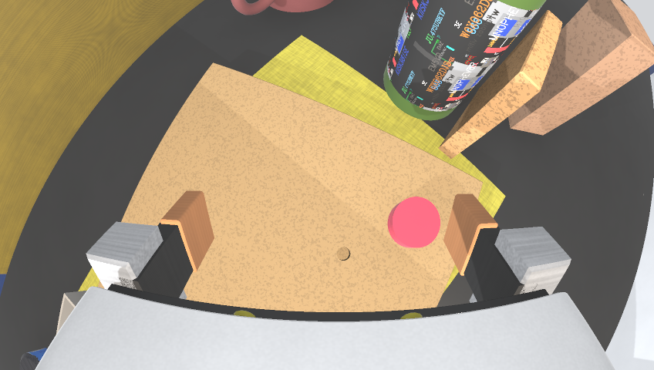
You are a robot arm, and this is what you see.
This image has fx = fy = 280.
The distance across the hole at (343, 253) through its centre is 0.8 cm.
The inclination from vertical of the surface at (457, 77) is 0 degrees.
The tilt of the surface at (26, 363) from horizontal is 0 degrees.
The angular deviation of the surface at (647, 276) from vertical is 0 degrees.
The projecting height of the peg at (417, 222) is 1.2 cm.
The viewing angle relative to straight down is 12 degrees.
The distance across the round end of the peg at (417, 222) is 2.9 cm.
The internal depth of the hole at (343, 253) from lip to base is 0.9 cm.
